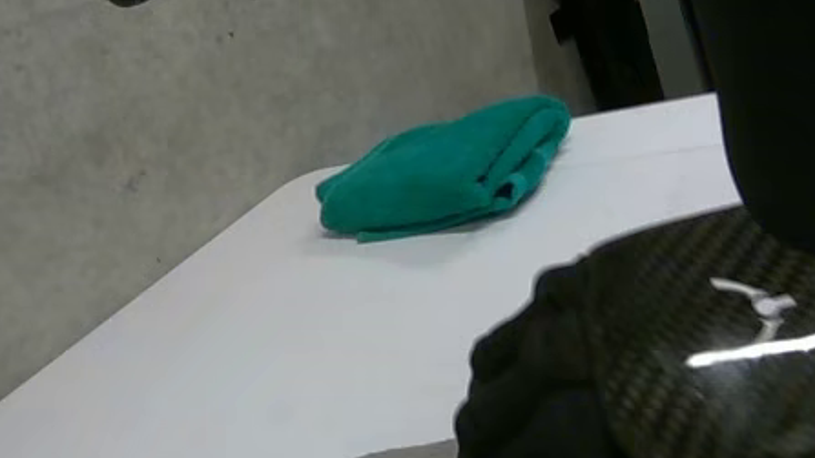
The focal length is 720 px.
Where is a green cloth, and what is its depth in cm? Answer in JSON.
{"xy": [445, 174], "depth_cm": 57.2}
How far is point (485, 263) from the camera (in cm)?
52.6
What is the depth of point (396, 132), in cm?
120.3
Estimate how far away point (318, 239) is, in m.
0.707
